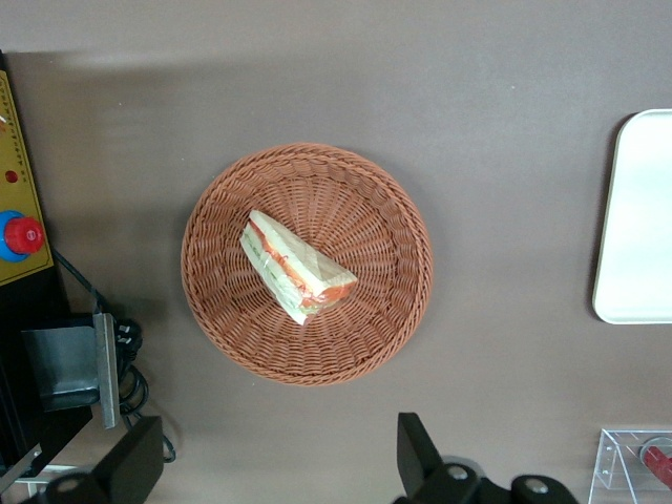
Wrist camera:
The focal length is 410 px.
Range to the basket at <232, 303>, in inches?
approx. 20.6 in
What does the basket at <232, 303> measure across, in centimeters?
approx. 28.9 cm
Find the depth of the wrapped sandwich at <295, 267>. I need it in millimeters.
approx. 423 mm
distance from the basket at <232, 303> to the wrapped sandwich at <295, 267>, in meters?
approx. 0.145 m
